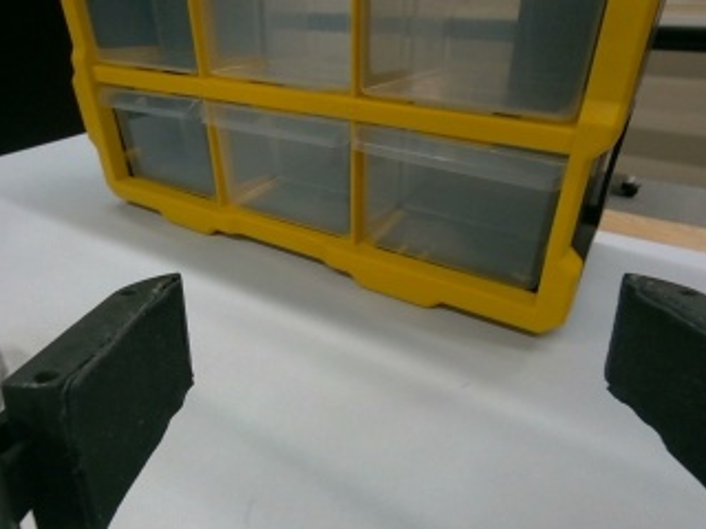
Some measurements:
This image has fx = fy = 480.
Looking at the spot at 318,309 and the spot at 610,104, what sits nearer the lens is the spot at 610,104.
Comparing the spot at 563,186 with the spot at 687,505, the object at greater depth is the spot at 563,186.
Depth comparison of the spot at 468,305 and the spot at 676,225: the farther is the spot at 676,225.
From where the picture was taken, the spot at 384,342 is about 26.8 cm away.
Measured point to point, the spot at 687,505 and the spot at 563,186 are 13.9 cm apart.
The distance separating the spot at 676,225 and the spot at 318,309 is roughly 35.7 cm.
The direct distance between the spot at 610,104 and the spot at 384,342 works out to 15.8 cm.
